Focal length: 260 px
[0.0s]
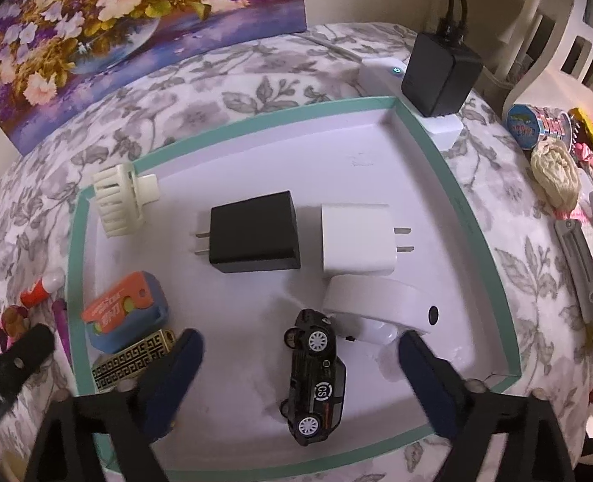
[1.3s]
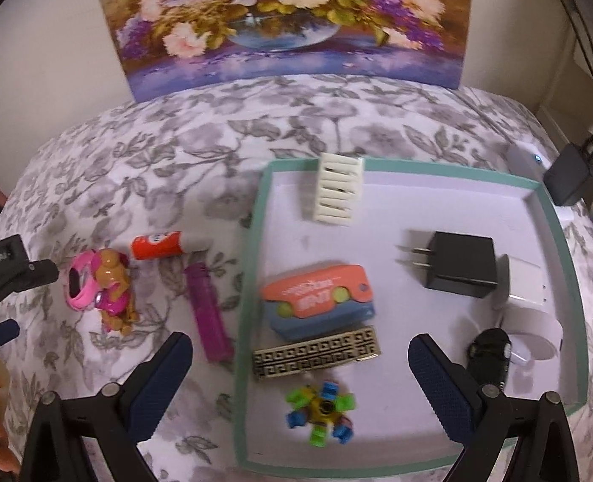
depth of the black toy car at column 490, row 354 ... 12.7cm
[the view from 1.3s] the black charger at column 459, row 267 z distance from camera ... 15.5cm
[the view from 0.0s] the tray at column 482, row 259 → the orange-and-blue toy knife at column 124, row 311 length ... 23.9cm
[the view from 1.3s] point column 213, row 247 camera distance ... 21.8cm
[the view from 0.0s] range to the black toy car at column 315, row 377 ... 11.3cm
